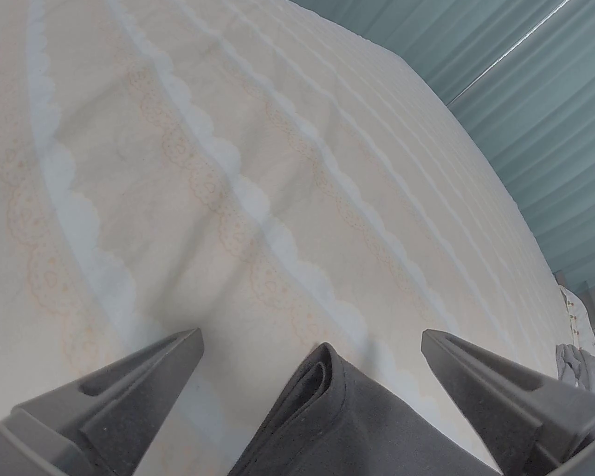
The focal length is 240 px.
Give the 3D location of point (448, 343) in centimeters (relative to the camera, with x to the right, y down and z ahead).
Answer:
(5.5, 4.0, 7.5)

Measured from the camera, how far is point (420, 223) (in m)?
0.206

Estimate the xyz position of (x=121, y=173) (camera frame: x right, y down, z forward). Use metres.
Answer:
(-0.079, -0.028, 0.092)

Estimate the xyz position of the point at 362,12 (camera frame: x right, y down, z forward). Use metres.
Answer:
(0.399, -1.448, 1.129)

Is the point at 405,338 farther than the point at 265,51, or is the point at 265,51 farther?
the point at 265,51

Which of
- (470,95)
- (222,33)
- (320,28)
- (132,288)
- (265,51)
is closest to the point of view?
(132,288)

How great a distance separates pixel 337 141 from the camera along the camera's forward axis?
190 mm

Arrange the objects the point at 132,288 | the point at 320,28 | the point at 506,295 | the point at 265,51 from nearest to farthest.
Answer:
the point at 132,288 < the point at 265,51 < the point at 506,295 < the point at 320,28

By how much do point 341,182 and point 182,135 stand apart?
109 mm

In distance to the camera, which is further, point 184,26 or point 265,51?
point 265,51

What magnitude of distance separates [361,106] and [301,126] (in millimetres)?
133

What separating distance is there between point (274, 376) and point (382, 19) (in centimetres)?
179.3

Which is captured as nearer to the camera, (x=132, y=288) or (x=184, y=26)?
(x=132, y=288)

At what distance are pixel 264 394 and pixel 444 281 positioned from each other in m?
0.175

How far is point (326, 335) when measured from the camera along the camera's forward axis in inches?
4.47

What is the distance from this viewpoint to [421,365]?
0.442ft

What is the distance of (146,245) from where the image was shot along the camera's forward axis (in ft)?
0.289

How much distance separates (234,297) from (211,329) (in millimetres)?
17

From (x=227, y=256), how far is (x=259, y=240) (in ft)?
0.059

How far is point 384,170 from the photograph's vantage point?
212 millimetres

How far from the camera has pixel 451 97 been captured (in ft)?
3.515

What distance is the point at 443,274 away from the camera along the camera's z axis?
0.192 metres

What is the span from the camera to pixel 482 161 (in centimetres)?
75.7
